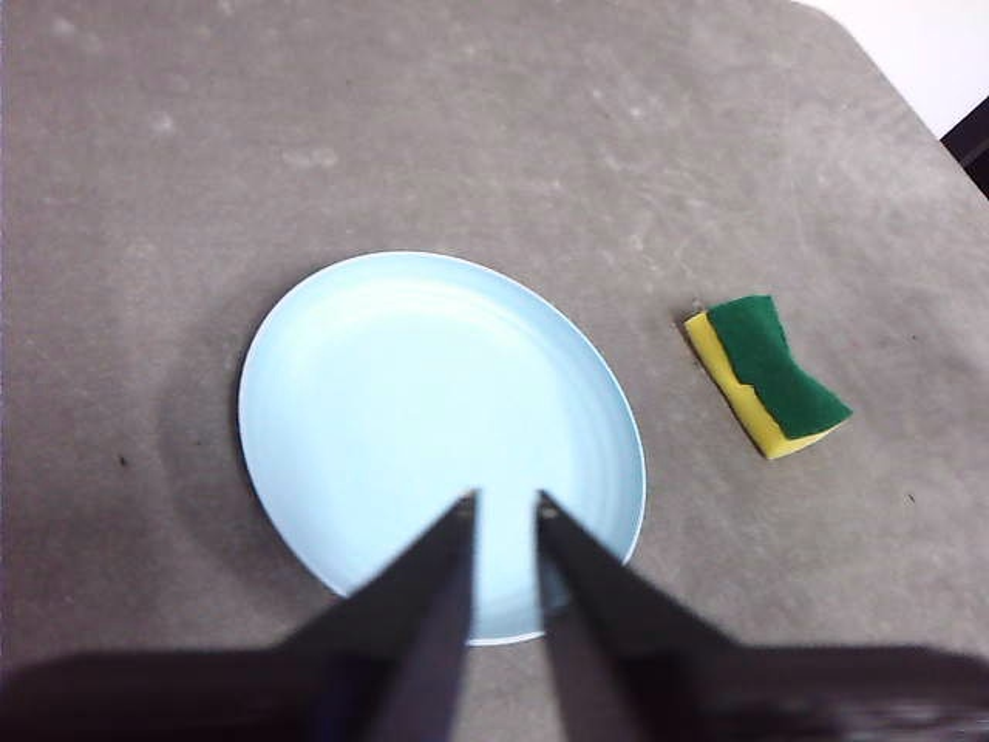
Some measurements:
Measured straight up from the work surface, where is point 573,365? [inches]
0.7 in

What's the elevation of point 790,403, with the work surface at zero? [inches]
1.2 in

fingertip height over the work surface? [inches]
7.0 in

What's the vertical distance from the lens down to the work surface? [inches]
11.4 in

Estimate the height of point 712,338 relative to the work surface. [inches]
0.7 in

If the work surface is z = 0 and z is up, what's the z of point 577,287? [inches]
0.0 in

